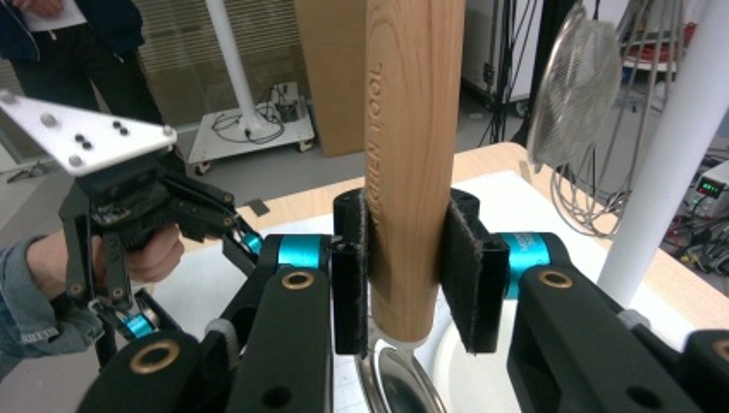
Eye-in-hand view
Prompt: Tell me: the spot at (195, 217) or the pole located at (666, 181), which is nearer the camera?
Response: It's the pole located at (666, 181).

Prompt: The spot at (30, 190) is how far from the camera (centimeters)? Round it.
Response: Maybe 205 centimeters.

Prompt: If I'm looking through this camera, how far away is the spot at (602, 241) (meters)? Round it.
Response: It's roughly 0.42 meters from the lens.

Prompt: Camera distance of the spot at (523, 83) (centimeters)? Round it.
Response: The camera is 189 centimeters from the spot at (523, 83).

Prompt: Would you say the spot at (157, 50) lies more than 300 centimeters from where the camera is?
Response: no

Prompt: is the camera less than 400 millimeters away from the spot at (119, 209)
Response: yes

